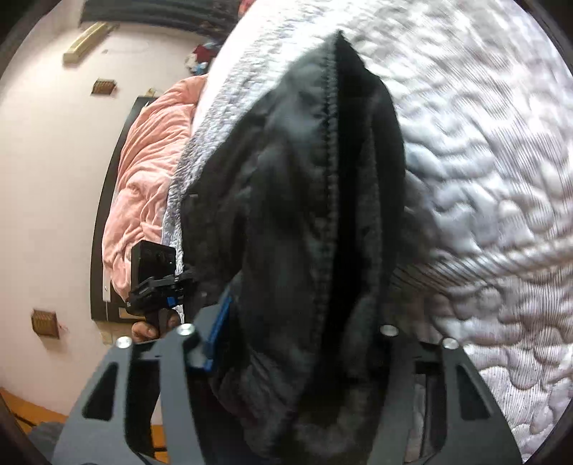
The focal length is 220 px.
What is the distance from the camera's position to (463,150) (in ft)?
0.252

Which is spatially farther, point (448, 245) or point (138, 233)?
point (138, 233)

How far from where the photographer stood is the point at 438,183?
0.297 ft

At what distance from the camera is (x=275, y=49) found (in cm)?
27.1

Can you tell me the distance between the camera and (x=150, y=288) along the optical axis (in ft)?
0.657

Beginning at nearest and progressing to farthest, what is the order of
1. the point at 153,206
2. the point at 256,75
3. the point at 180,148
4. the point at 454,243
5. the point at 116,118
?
the point at 454,243 → the point at 256,75 → the point at 153,206 → the point at 180,148 → the point at 116,118

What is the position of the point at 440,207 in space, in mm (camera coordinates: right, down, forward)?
(78, -14, 89)

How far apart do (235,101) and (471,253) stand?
0.472 meters

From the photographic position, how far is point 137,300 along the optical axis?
215mm

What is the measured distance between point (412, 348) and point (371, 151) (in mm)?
70

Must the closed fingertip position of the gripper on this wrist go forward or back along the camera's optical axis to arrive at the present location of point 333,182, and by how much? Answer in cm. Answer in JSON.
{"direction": "back", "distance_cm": 6.7}

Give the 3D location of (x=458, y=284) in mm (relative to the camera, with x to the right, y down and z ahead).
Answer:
(84, 24, 79)

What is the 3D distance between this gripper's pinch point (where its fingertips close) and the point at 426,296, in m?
0.080

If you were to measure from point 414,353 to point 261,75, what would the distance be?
403 mm

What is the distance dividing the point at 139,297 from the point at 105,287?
1.333m

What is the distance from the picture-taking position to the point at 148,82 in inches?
60.59

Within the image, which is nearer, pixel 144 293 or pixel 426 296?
pixel 426 296

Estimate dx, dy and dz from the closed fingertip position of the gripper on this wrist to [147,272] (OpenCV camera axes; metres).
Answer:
(-0.198, 0.015, 0.132)

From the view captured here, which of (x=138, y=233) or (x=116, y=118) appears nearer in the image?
(x=138, y=233)

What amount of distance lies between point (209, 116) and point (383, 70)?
65.7cm

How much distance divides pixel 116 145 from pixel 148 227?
118.0 cm

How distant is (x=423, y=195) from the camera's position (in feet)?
0.318

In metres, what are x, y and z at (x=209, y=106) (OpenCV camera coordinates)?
(-0.304, -0.518, 0.723)

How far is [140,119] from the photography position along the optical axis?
1.045 meters

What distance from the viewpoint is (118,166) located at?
1.257 m

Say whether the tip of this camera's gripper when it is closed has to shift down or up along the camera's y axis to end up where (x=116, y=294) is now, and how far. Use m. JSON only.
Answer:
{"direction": "down", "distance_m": 0.352}

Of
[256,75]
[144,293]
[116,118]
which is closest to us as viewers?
[144,293]
